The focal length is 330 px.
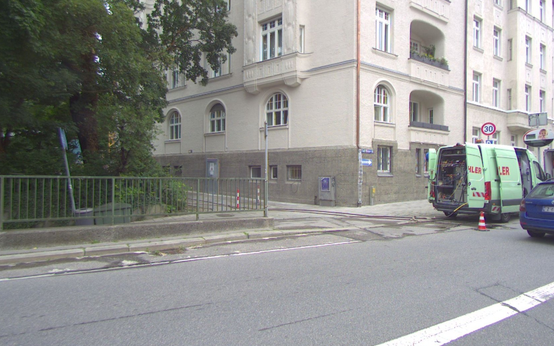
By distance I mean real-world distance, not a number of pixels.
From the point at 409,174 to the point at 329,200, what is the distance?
17.4 ft

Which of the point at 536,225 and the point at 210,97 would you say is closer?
the point at 536,225

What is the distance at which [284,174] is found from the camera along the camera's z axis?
18.0m

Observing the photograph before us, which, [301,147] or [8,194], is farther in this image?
[301,147]

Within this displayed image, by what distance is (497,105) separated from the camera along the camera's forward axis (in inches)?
958

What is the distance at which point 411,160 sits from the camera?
18179mm

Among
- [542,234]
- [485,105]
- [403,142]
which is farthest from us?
[485,105]

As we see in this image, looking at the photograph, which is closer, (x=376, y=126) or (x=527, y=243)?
(x=527, y=243)

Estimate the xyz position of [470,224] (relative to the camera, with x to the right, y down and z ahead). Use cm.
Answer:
(578, 149, 1003)

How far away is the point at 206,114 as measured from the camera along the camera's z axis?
875 inches

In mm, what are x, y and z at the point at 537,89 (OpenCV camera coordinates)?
(21210, -6570, 27377)

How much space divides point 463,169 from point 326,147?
678 cm

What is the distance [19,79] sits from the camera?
9822 mm

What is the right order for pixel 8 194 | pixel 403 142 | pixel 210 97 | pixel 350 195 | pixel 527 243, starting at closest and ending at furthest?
pixel 527 243 → pixel 8 194 → pixel 350 195 → pixel 403 142 → pixel 210 97

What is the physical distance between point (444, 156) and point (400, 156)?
5236 millimetres

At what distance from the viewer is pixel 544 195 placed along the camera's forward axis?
7.40 metres

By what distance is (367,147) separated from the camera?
53.0ft

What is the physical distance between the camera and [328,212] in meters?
13.2

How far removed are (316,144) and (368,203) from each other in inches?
147

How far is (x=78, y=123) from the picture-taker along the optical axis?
14875 mm

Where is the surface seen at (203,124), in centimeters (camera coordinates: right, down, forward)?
(-504, -316, 2220)

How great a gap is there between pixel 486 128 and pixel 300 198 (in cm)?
931

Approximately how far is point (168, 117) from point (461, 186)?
20656 millimetres
